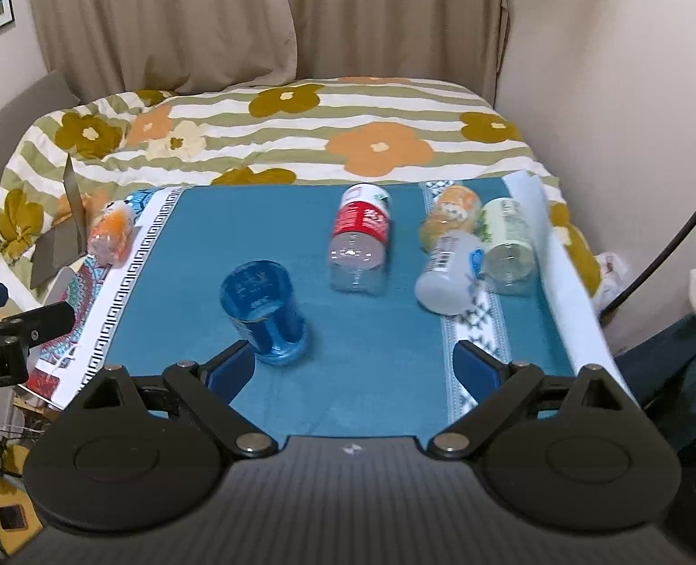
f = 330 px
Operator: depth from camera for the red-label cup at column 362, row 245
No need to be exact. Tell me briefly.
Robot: The red-label cup at column 362, row 245 has a depth from the camera of 34 cm.
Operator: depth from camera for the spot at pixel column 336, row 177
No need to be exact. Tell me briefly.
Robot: The spot at pixel column 336, row 177 has a depth from the camera of 80 cm.
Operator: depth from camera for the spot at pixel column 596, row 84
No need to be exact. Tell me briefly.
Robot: The spot at pixel column 596, row 84 has a depth from the camera of 62 cm.
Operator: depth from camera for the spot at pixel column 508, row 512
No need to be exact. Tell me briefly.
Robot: The spot at pixel column 508, row 512 has a depth from the camera of 4 cm.
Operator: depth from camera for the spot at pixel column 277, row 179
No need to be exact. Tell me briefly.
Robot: The spot at pixel column 277, row 179 has a depth from the camera of 80 cm.
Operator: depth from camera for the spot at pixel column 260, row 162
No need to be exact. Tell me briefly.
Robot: The spot at pixel column 260, row 162 has a depth from the camera of 85 cm.
